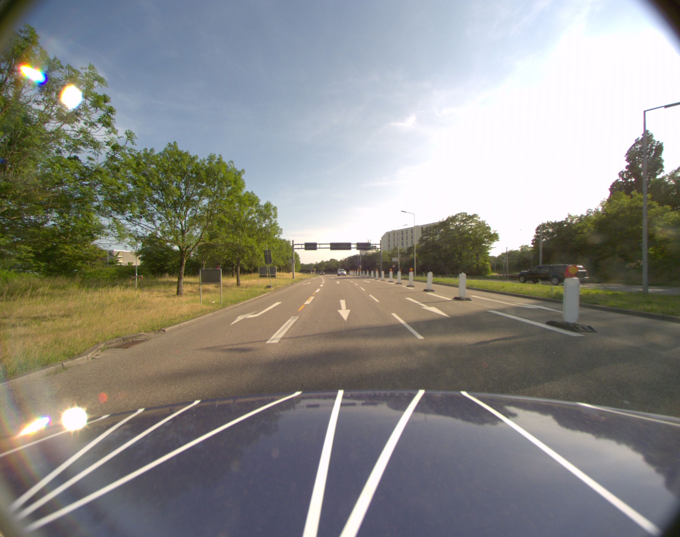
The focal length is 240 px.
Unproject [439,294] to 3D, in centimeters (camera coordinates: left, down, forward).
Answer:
(-571, 137, 1398)

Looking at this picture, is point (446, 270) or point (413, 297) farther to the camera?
point (446, 270)

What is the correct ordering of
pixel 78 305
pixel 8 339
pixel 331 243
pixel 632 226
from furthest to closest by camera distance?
1. pixel 331 243
2. pixel 632 226
3. pixel 78 305
4. pixel 8 339

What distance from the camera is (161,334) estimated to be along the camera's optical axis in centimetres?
652

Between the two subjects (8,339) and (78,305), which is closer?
(8,339)

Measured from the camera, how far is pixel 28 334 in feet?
21.8

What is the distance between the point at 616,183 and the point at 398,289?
72188 millimetres

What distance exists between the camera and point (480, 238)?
149 feet

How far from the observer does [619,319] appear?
679 centimetres

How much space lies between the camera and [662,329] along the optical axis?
570 cm

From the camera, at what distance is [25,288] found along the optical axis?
14.4 metres

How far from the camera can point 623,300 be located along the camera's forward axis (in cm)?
938

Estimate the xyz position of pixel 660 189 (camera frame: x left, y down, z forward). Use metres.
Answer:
(-46.56, -11.86, 34.79)

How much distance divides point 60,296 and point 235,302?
445 inches

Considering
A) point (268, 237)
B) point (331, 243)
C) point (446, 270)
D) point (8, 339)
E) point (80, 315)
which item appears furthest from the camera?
point (446, 270)

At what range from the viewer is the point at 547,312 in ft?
26.2

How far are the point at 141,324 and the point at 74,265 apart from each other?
3061cm

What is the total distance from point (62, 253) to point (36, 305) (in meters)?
18.9

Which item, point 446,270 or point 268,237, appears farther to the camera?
point 446,270

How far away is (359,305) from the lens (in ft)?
35.4

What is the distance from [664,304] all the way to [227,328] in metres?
14.8

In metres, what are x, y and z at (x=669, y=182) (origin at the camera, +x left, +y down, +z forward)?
(-47.28, -12.79, 34.35)

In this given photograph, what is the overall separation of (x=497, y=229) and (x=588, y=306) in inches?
1635
